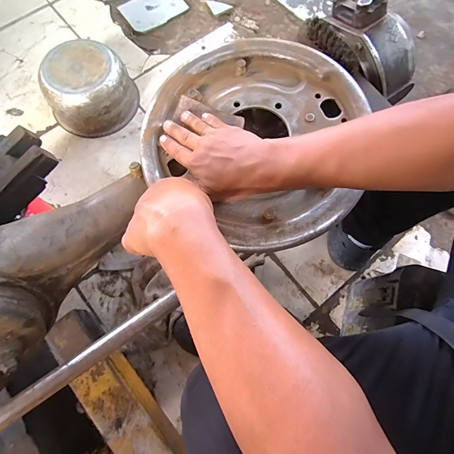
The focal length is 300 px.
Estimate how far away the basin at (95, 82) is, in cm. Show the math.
Opposite edges: (63, 42), (111, 134)
True span ≈ 27.1 cm
Apparent span = √((111 − 63)² + (134 − 42)²) = 104 px
Depth = focal length × true span ÷ apparent span = 300 × 27.1 ÷ 104 = 78.2 cm
